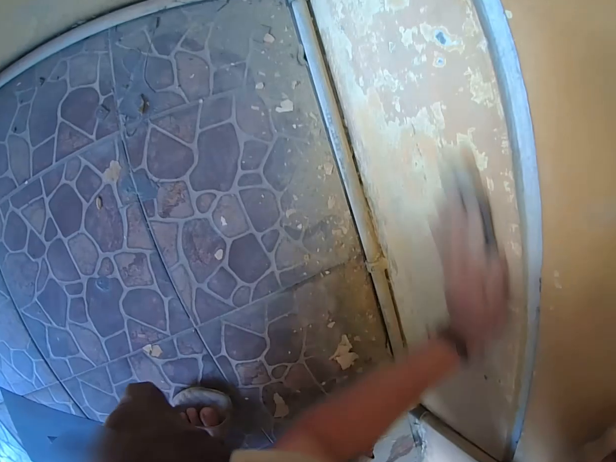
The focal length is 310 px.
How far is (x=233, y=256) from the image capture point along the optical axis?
1.391 feet

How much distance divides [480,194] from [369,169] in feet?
0.645

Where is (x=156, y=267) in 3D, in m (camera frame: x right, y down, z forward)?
(-0.213, 0.048, 0.387)

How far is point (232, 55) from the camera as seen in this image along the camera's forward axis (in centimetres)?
37.0

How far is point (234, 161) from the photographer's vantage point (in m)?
0.403

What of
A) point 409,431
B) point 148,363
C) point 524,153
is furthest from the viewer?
point 409,431

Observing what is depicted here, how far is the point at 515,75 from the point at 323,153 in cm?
29.6

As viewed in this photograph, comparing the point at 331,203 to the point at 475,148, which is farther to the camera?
the point at 331,203

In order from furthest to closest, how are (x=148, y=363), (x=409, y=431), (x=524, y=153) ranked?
(x=409, y=431)
(x=148, y=363)
(x=524, y=153)

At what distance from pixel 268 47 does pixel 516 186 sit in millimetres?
371

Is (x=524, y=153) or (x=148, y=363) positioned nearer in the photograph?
(x=524, y=153)

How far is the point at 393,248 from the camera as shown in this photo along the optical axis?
44.7 centimetres

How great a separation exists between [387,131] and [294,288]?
266mm

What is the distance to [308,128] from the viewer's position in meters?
0.430

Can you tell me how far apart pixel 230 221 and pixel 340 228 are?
6.61 inches

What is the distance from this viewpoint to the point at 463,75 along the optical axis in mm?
220

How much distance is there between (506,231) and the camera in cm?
24.1

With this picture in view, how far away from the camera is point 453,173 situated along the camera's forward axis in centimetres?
26.6

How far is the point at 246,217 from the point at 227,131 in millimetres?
122

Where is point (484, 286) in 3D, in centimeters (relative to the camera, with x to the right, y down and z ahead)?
(16.8, 5.4, 25.5)

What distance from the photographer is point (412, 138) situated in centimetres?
31.4

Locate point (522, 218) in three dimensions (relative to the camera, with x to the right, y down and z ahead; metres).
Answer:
(0.190, -0.012, 0.225)
